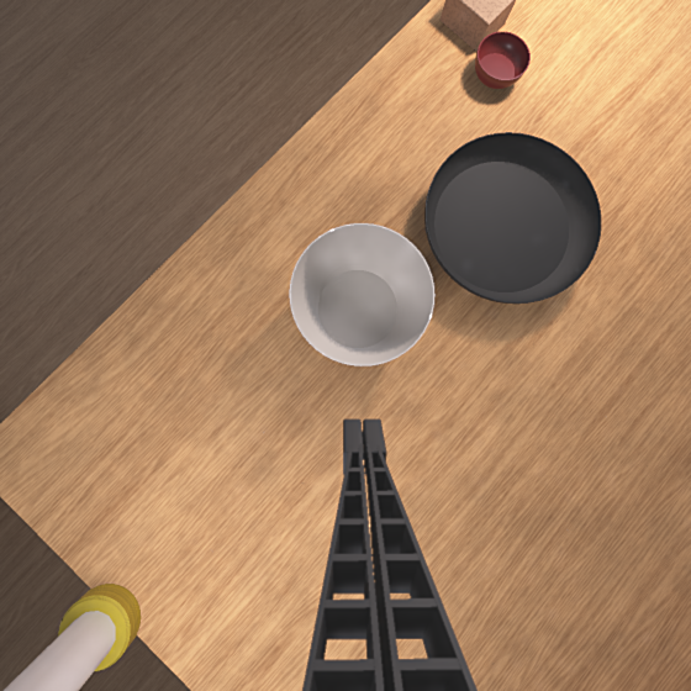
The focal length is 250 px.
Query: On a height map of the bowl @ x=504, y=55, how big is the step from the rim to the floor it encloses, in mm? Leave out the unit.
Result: 19
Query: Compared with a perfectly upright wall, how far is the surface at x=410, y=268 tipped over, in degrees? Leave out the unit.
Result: 14
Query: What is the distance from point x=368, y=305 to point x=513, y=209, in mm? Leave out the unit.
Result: 265
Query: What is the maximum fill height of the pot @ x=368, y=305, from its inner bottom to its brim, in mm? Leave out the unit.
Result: 82
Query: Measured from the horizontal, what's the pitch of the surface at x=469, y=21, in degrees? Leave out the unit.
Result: 90
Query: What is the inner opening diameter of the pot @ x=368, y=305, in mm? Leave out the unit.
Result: 164
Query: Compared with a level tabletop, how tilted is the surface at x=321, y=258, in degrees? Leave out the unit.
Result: 75
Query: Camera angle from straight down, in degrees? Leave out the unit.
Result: 4
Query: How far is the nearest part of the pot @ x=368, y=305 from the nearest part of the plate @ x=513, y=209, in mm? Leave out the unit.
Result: 50
